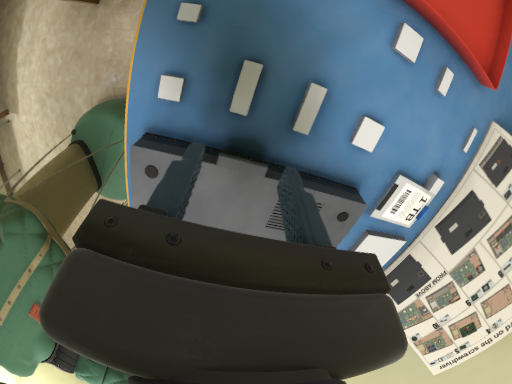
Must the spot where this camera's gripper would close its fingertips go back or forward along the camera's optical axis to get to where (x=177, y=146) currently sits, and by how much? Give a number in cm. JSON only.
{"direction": "forward", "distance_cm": 3.2}

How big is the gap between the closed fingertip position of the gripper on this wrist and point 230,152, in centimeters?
5.9

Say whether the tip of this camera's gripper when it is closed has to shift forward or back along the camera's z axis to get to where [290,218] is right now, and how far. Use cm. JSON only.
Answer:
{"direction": "back", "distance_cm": 3.2}

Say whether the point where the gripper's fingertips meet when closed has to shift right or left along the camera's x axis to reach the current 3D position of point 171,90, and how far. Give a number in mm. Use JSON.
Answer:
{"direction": "left", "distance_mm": 65}

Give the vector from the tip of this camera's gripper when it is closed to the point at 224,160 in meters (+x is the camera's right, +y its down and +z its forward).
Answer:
(-0.017, -0.008, 0.024)

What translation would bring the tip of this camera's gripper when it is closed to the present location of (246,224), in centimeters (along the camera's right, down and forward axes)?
(0.0, 5.2, 6.8)

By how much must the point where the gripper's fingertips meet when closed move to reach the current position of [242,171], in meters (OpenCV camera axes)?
(-0.002, 0.000, 0.031)

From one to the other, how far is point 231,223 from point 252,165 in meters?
0.071

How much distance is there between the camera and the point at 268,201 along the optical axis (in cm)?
20.2

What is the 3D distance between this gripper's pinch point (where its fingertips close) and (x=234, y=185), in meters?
0.042

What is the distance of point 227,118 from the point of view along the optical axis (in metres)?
0.188

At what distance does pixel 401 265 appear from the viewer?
32.7cm

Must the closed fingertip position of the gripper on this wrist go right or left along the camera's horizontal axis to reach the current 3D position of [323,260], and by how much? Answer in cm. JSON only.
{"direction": "right", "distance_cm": 3.3}

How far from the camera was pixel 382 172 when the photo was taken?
226mm

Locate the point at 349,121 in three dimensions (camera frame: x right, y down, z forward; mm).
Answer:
(93, -70, 190)

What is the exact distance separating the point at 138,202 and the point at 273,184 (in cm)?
14.1

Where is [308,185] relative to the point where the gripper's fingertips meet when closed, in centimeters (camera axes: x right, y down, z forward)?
(6.0, 1.2, 4.8)

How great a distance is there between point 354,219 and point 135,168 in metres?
0.235

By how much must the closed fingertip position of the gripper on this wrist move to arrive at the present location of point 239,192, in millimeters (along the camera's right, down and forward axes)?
(-6, 18, 44)

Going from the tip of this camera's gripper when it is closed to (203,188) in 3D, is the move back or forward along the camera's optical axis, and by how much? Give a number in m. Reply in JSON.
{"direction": "forward", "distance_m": 0.040}
